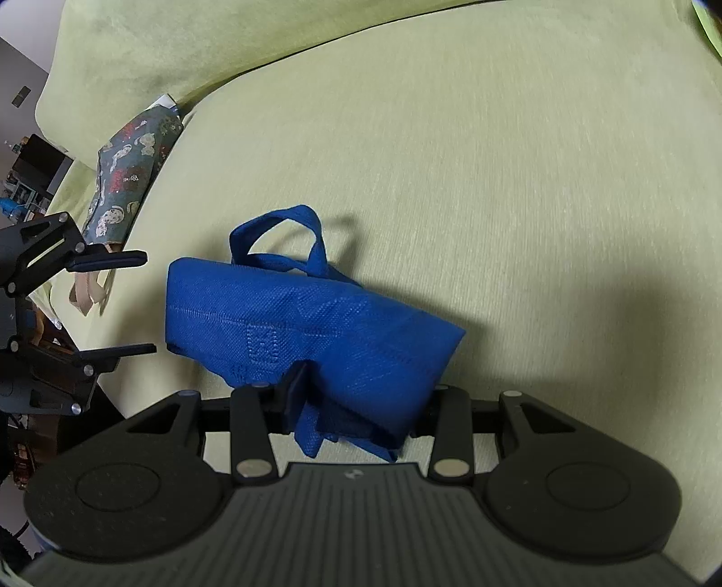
Operator: Can you tell me whether point (567, 193) or point (423, 115) is closer to the camera?
A: point (423, 115)
B: point (567, 193)
Robot: B: point (567, 193)
Operator: Can you tell me whether point (268, 502) or point (597, 281) is closer to the camera?
A: point (597, 281)
B: point (268, 502)
Robot: B: point (268, 502)
Operator: Can you tell me whether point (343, 213) or point (225, 41) is closer to the camera?
A: point (343, 213)
B: point (225, 41)
Robot: A: point (343, 213)
Operator: Could you estimate how far point (439, 219) is from the camera?
A: 5 centimeters
B: 19 centimeters
C: 8 centimeters
D: 13 centimeters
Robot: B: 19 centimeters
Operator: how far apart point (268, 502) and point (567, 193)
A: 12 centimeters
B: 20 centimeters
Robot: B: 20 centimeters
